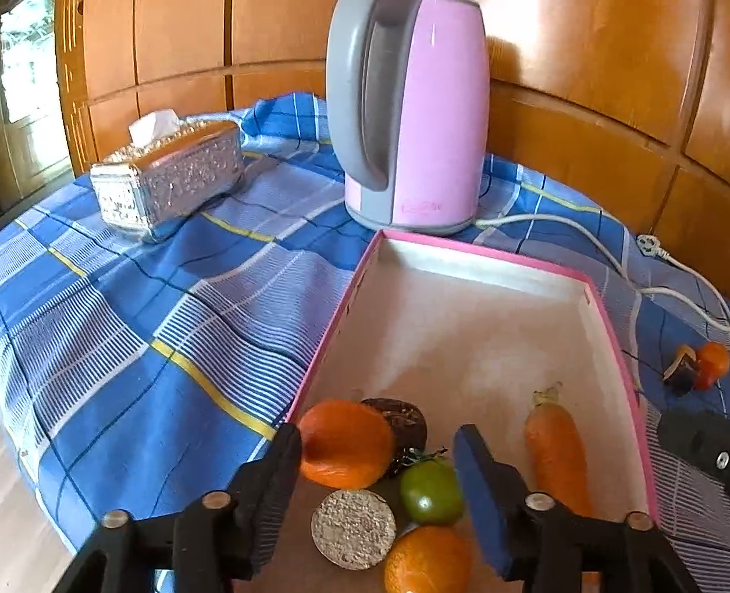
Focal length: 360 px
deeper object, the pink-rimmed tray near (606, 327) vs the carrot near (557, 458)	the pink-rimmed tray
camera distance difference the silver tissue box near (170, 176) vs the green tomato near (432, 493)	20 centimetres
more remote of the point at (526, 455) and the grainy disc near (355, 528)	the point at (526, 455)
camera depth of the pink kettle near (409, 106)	26 centimetres
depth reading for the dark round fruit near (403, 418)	16 centimetres
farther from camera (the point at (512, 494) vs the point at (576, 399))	the point at (576, 399)
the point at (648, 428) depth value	18 centimetres
